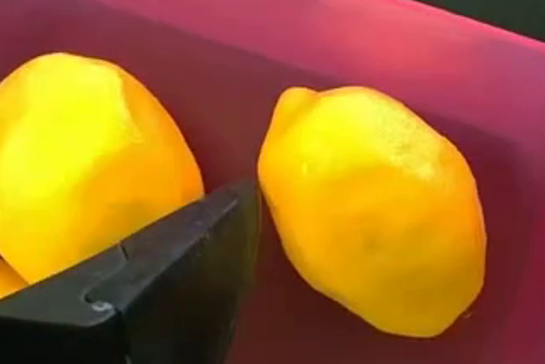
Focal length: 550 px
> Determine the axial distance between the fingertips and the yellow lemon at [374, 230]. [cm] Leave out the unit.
1.0
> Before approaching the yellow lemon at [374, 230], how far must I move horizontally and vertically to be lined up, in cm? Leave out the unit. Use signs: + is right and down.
-0.5, 1.2
